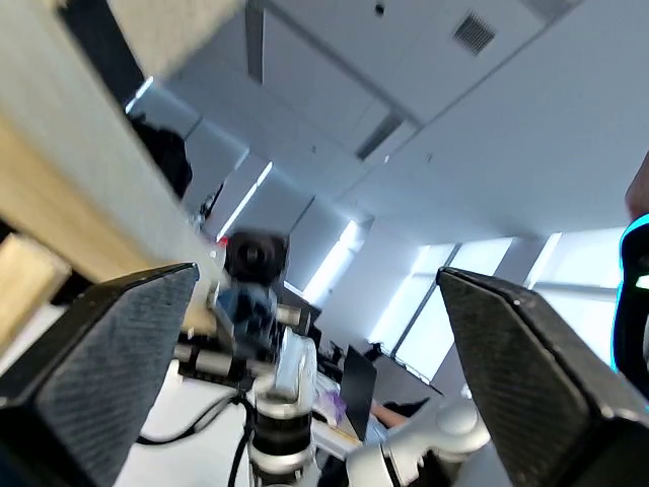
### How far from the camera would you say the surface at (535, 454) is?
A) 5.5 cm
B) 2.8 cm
A) 5.5 cm

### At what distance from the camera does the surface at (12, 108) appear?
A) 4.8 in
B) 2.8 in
B) 2.8 in

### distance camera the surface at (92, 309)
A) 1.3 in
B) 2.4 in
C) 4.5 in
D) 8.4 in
B) 2.4 in

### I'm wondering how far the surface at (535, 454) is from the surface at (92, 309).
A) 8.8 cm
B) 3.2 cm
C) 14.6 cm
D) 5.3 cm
A) 8.8 cm

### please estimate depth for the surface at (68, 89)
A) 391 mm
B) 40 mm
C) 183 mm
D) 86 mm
D) 86 mm

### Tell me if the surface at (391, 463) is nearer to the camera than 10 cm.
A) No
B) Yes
A) No

